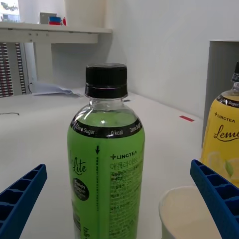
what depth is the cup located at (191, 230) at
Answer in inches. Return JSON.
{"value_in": 6.7}
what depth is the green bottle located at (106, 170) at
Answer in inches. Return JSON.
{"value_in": 5.4}
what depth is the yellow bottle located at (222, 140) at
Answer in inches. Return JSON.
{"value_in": 8.3}
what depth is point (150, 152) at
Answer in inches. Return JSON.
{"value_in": 16.5}
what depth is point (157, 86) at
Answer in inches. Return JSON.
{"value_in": 29.6}
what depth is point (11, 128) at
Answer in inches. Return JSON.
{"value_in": 19.9}
